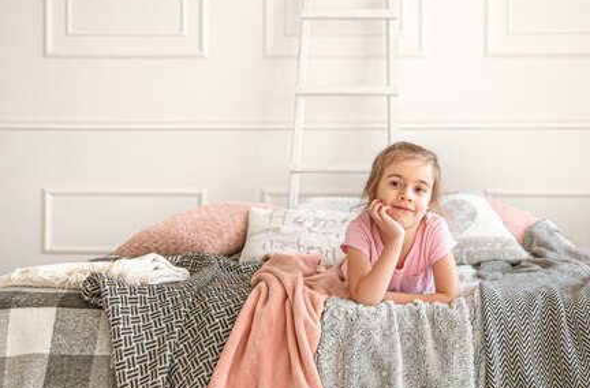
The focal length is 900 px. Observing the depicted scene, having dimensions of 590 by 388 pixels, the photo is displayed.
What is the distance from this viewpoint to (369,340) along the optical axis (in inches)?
73.1

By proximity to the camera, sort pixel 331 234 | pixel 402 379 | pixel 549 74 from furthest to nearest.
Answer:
pixel 549 74, pixel 331 234, pixel 402 379

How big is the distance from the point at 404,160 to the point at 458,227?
92cm

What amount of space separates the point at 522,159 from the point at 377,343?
2.03 meters

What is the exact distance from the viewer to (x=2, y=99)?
12.6ft

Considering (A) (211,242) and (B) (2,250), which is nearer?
(A) (211,242)

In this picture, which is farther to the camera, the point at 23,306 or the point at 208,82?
the point at 208,82

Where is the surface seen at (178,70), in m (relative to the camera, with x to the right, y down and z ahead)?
(-0.48, -0.51, 3.78)

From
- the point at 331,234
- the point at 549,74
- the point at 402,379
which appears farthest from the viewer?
the point at 549,74

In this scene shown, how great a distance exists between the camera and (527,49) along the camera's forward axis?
144 inches

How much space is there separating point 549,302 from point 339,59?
6.58ft

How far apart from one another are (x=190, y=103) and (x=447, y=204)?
1.28 meters

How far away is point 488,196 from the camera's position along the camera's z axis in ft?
12.0

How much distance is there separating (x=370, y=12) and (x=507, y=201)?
94cm

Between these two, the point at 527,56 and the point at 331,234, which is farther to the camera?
the point at 527,56

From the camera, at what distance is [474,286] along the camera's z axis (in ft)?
7.17

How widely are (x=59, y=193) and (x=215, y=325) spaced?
211cm

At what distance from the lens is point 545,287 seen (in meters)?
2.05

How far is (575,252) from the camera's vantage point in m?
2.81

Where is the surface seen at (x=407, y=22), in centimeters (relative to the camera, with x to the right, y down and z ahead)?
(46, -71, 373)

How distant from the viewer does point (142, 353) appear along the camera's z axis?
1880 millimetres

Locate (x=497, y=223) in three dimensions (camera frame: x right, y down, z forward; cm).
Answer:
(67, 10, 294)

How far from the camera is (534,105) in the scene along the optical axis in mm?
3674
